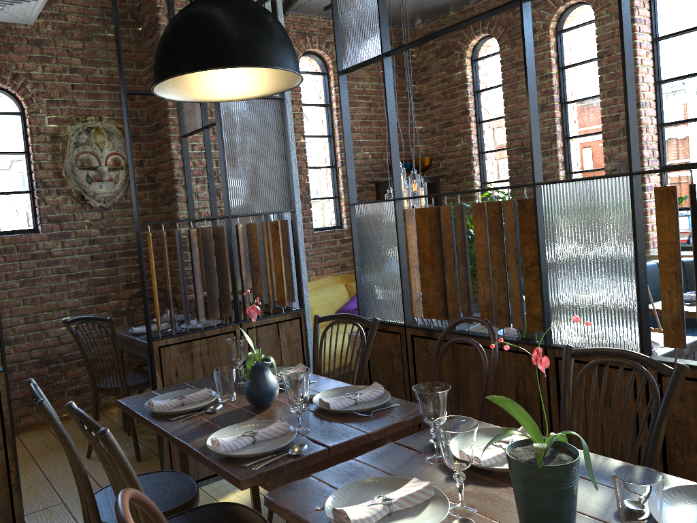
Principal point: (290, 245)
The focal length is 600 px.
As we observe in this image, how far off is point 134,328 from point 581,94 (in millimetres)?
4210

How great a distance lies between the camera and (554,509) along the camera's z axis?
3.72 ft

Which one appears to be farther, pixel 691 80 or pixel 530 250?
pixel 691 80

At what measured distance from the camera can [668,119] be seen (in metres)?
4.80

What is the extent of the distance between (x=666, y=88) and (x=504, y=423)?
3758 millimetres

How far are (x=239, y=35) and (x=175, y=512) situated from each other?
1.57m

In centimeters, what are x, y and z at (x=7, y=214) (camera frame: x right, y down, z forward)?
(-209, -23, 442)

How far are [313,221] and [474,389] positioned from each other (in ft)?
11.8

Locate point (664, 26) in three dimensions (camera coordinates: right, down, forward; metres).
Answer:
(2.96, -1.74, 4.76)

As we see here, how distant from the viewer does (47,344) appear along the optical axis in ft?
14.6

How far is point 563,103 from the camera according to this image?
533cm

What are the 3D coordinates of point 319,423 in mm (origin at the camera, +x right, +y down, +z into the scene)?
(91, 565, 1913)

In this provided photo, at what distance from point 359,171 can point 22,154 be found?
10.4 ft

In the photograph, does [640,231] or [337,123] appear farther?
[337,123]

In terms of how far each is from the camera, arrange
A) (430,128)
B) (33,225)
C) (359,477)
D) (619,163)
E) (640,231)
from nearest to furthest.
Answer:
(359,477) → (640,231) → (33,225) → (619,163) → (430,128)

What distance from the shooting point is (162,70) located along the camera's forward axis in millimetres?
1938

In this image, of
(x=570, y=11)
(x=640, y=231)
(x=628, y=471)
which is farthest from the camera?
(x=570, y=11)

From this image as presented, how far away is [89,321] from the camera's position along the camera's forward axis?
355 cm

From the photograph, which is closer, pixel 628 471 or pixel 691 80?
pixel 628 471

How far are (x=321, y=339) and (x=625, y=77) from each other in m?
1.63

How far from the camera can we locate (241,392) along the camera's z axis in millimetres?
2337

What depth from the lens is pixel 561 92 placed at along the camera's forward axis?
210 inches

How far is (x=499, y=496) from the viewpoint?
4.38 ft
